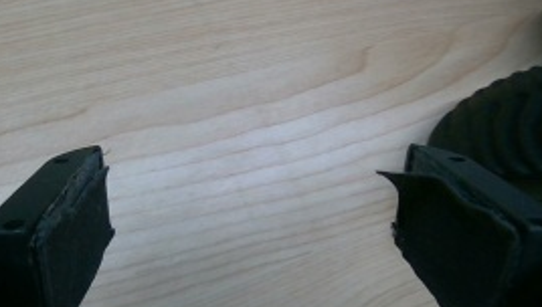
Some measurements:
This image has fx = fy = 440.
Comparing pixel (x=371, y=223) with pixel (x=162, y=299), the object at greater depth is pixel (x=371, y=223).
Straight-line distance, pixel (x=69, y=43) to pixel (x=132, y=160): 6.8 cm.
The distance from the camera to pixel (x=73, y=91) comes out to 17.7 cm.
The estimated depth of pixel (x=387, y=235) from the camera is 16.9 cm.
